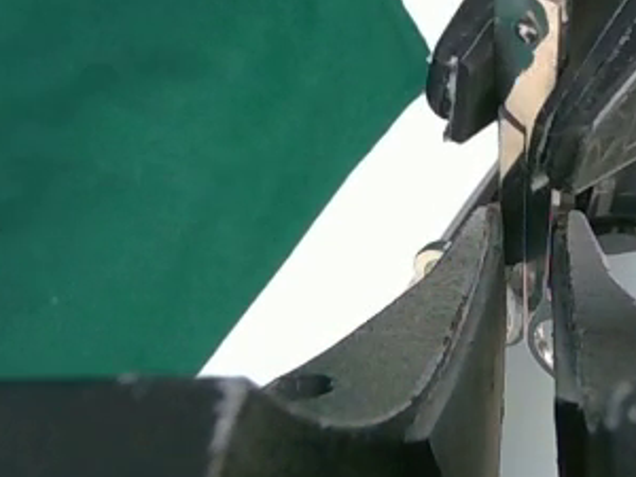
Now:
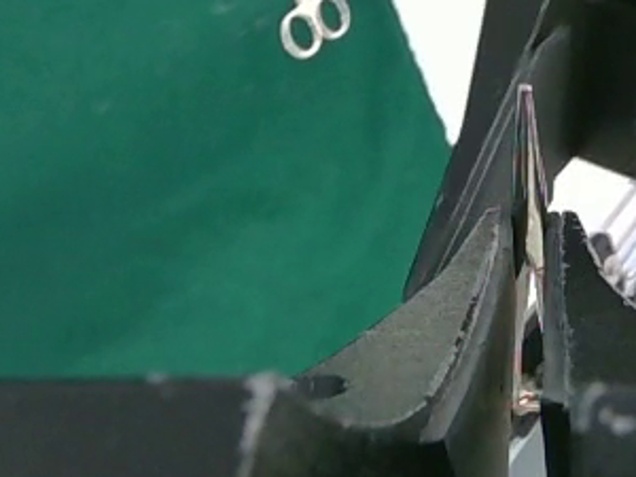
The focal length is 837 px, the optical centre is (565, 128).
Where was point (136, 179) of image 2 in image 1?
[13, 32]
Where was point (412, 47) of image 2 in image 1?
out of view
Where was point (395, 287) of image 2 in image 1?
[345, 155]
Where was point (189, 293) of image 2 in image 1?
[98, 169]
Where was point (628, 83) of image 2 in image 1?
moved
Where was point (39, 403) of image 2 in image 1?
on the gripper
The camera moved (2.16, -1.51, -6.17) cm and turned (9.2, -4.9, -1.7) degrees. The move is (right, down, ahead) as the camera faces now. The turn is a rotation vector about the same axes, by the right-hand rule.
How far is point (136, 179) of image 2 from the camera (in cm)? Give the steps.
In image 1: (13, 32)
Lens distortion: too large to triangulate
Depth ≈ 40.8 cm
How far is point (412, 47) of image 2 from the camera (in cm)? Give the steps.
In image 1: out of view, so can't triangulate
Depth ≈ 57.7 cm
